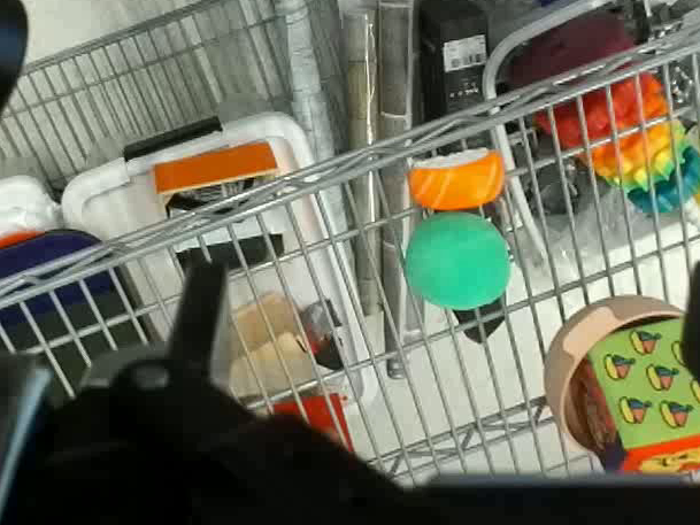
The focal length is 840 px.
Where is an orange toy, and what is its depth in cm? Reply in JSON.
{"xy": [456, 178], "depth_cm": 53.0}
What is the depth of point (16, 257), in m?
0.930
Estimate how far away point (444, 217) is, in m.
0.532
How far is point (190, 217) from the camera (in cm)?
57.1
